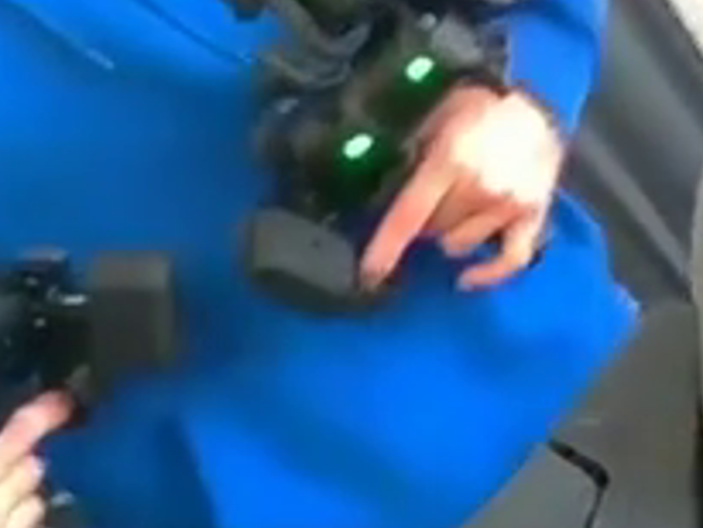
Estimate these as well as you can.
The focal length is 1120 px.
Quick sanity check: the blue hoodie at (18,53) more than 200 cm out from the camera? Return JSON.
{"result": false}
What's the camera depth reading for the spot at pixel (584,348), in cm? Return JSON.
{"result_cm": 79.2}
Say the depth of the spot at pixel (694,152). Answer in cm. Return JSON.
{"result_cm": 227.9}
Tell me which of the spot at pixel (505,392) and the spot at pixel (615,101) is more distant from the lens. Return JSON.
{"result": "spot at pixel (615,101)"}
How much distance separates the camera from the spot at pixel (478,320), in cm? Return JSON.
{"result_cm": 76.3}
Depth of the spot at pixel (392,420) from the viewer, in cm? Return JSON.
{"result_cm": 76.3}
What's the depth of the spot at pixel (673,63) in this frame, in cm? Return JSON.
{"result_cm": 222.0}
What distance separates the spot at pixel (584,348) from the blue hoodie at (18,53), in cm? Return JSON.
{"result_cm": 41.1}
